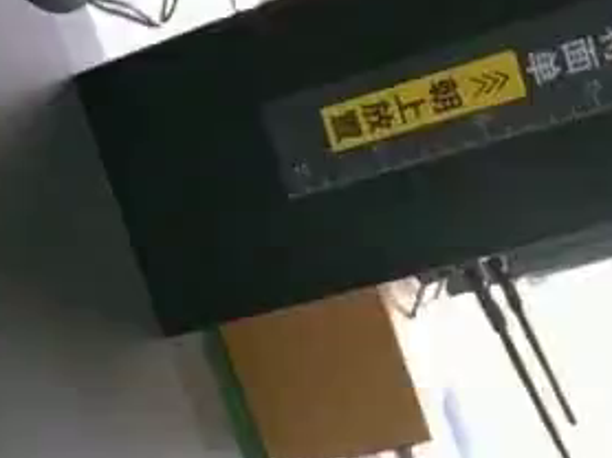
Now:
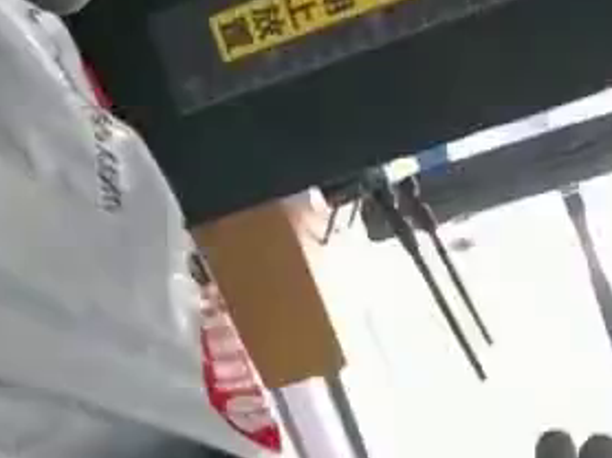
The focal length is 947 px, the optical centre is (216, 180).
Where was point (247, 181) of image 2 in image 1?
[347, 266]
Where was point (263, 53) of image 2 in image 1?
[371, 145]
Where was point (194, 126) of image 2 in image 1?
[301, 209]
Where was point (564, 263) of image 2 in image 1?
out of view
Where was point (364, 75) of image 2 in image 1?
[469, 172]
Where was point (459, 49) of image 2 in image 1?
[564, 151]
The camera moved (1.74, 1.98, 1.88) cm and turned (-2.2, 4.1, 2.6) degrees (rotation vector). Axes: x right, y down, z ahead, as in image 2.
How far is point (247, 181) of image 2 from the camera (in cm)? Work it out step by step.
Match in image 1: (347, 266)
Lens distortion: small
Without the rotation = (347, 266) rotated by (2.2, -4.1, -2.6) degrees = (281, 225)
Shift in y = 225 - 181 = 44 px
Pixels from centre = 225 - 180 = 45 px
Depth = (focal length × move down - pixels from centre × move ahead) / shift = (947 × 1.98 - 45 × 1.88) / 44 = (1875.06 - 84.6) / 44 = 1790.46 / 44 = 40.7 cm
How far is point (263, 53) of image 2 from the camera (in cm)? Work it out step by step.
Match in image 1: (371, 145)
Lens distortion: small
Without the rotation = (371, 145) rotated by (2.2, -4.1, -2.6) degrees = (300, 104)
Shift in y = 104 - 53 = 51 px
Pixels from centre = 104 - 180 = -76 px
Depth = (focal length × move down - pixels from centre × move ahead) / shift = (947 × 1.98 - (-76) × 1.88) / 51 = (1875.06 - (-142.88)) / 51 = 2017.94 / 51 = 39.6 cm
